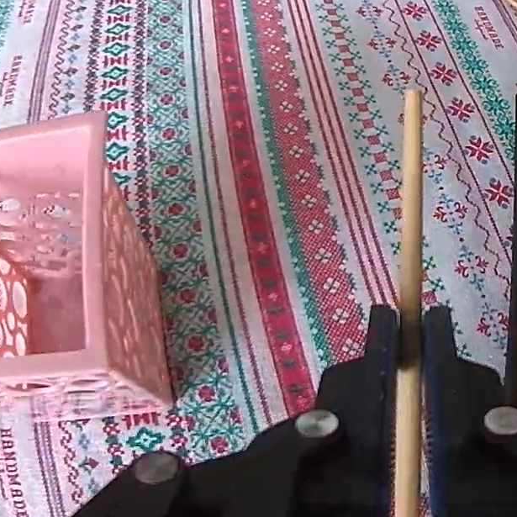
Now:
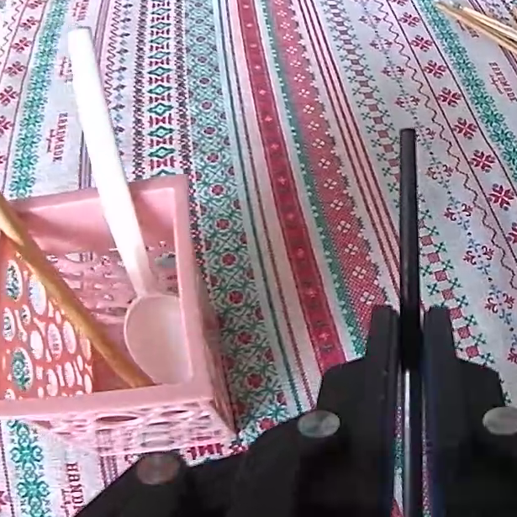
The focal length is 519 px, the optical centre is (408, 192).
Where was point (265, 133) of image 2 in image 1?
[224, 74]
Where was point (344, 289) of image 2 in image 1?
[298, 245]
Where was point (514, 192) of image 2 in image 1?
[493, 145]
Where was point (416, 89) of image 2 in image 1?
[392, 31]
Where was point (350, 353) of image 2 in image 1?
[300, 318]
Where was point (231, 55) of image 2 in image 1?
out of view
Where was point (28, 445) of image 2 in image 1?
out of view
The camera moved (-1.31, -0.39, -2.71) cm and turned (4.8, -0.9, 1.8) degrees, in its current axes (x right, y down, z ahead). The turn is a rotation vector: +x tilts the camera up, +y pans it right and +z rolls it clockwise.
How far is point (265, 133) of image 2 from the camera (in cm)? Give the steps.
Same point in image 1: (224, 74)
Lens distortion: too large to triangulate
Estimated depth ≈ 30.6 cm
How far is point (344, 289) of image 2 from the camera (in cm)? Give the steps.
Same point in image 1: (298, 245)
Lens distortion: small
Corrected for the turn = (298, 245) rotated by (-4.8, 0.9, -1.8) degrees = (308, 293)
Disparity in x = 308 - 344 = -36 px
Pixels from centre = 308 - 408 = -100 px
Depth = (focal length × move right - pixels from centre × move ahead) / disparity = (519 × (-1.31) - (-100) × (-2.71)) / (-36) = (-679.89 - 271) / (-36) = -950.89 / (-36) = 26.4 cm
